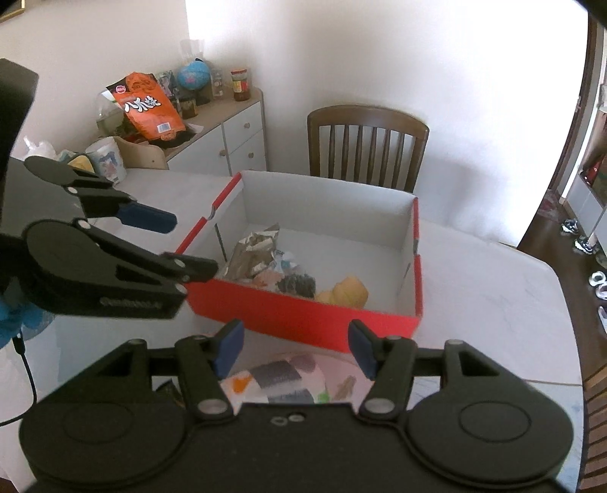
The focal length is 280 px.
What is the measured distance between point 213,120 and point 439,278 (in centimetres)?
86.0

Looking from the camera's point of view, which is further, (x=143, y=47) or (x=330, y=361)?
(x=143, y=47)

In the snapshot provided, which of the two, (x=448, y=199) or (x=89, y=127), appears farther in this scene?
(x=448, y=199)

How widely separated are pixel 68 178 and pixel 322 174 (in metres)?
1.069

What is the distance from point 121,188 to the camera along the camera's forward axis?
24.98 inches

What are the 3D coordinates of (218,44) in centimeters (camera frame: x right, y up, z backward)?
(-33.8, 91.9, -90.9)

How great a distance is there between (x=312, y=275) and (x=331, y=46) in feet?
2.929

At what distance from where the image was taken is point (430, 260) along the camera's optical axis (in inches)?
17.02

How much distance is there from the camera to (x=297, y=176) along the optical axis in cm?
40.7

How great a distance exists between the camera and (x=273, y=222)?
0.484 metres

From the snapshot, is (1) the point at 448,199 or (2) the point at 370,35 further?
(1) the point at 448,199

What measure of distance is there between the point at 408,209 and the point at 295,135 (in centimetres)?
90.2

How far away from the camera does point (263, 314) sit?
1.009 feet

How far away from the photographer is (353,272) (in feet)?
1.384

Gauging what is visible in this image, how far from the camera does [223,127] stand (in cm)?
87.3

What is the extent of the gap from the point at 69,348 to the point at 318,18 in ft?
3.841

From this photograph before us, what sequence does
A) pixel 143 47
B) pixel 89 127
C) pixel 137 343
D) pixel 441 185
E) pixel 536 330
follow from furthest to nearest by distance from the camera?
pixel 441 185, pixel 143 47, pixel 89 127, pixel 536 330, pixel 137 343

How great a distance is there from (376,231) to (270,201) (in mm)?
176

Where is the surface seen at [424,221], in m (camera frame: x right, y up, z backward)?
(0.239, 0.073, -0.495)

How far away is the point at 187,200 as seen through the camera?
0.568m

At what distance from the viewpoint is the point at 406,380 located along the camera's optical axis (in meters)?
0.067

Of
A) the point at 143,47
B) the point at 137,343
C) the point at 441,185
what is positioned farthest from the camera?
the point at 441,185

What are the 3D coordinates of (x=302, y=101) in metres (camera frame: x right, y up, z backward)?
(0.018, 0.639, -1.016)
